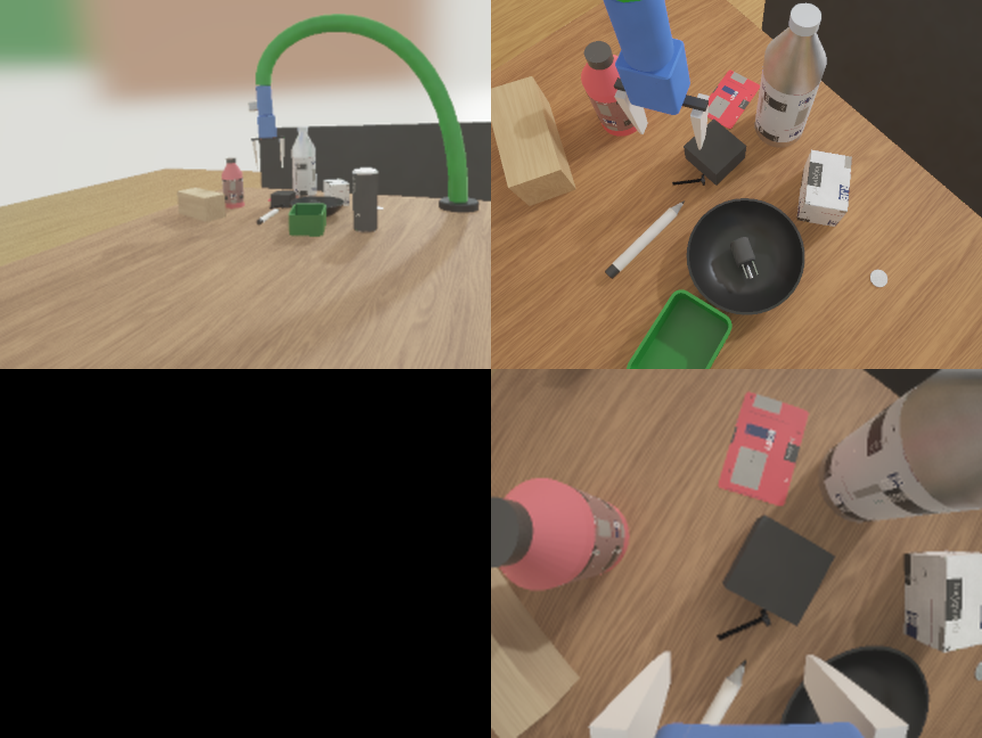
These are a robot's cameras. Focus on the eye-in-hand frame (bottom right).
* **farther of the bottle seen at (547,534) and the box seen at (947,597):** the box
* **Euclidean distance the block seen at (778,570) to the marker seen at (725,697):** 11.0 cm
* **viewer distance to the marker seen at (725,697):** 25.7 cm
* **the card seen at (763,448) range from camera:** 26.8 cm
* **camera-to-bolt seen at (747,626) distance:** 26.2 cm
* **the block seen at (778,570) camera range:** 23.5 cm
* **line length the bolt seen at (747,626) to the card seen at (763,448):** 13.9 cm
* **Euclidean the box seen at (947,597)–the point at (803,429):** 17.2 cm
